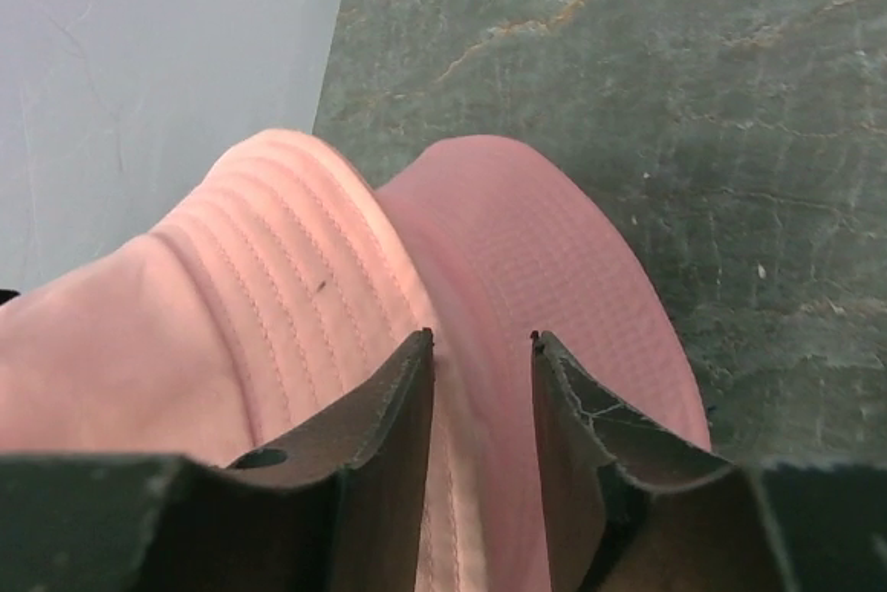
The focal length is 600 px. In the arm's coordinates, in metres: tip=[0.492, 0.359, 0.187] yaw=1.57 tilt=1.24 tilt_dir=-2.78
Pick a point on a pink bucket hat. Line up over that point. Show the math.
Pink bucket hat: pixel (236, 318)
Spot straight below the gripper: (749, 372)
Error right in the picture ≈ -0.059 m
Error up in the picture ≈ 0.010 m
Picture right, in the arm's axes = (cos(yaw), sin(yaw)) = (cos(1.57), sin(1.57)) = (0.001, 1.000)
Picture up, in the arm's axes = (-sin(yaw), cos(yaw)) = (-1.000, 0.001)
Move = error right × picture right + error up × picture up = -0.059 × (0.001, 1.000) + 0.010 × (-1.000, 0.001) = (-0.010, -0.059) m
New position = tip + move = (0.492, 0.359) + (-0.010, -0.059) = (0.482, 0.300) m
Length of the move = √((-0.010)² + (-0.059)²) = 0.060 m
Lined up before moving (within 0.02 m)? 0.060 ≥ 0.02, so no
